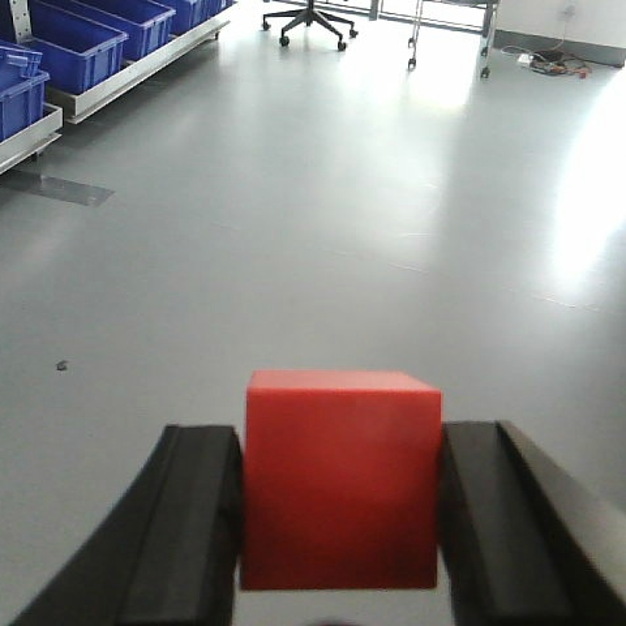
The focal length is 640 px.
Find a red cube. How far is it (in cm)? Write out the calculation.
Pixel: (342, 444)
Edges: (244, 479), (436, 483)
Span in pixels = √((436 - 244)² + (483 - 479)²) = 192 px
Physical span ≈ 3.2 cm
Distance from the camera = focal length · physical span / span in pixels = 640 · 3.2 / 192 = 10.7 cm
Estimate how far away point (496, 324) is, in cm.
182.7
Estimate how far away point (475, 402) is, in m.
1.562
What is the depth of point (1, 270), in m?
1.820
